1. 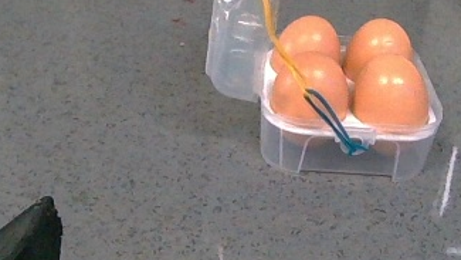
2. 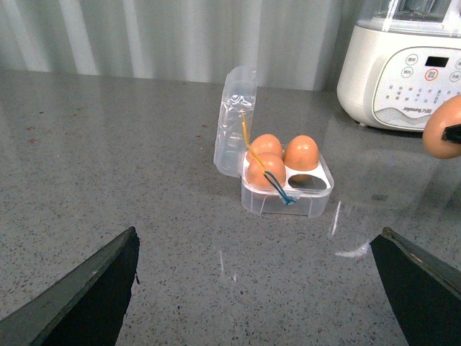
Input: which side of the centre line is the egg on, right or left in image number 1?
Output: Right.
